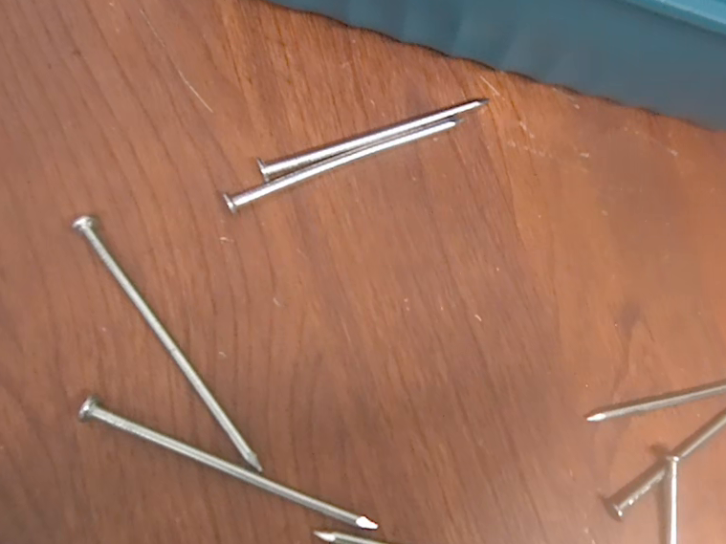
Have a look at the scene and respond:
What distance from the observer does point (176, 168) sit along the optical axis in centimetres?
20.4

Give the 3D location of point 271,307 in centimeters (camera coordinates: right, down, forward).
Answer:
(-2.2, 1.0, 19.5)

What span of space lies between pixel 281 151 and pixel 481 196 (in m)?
0.060

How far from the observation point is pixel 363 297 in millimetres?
196

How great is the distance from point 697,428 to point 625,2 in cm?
12.5

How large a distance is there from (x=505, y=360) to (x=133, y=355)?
0.098 meters

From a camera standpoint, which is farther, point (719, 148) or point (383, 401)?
point (719, 148)

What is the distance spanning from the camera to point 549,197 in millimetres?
207

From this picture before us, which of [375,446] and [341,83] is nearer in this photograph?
[375,446]

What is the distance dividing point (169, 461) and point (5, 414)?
0.122 ft

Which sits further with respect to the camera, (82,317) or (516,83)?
(516,83)

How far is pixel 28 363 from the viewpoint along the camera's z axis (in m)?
0.189

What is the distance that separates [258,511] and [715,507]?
136mm

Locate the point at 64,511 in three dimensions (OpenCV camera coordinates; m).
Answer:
(-0.066, 0.054, 0.180)

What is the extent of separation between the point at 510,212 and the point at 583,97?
51 mm

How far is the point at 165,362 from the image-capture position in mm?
190

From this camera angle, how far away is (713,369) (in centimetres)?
19.3

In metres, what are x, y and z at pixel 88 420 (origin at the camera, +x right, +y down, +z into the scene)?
(-0.063, 0.035, 0.186)

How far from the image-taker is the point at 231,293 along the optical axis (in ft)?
0.640

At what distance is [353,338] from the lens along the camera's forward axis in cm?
19.3

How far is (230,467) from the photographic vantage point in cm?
18.2
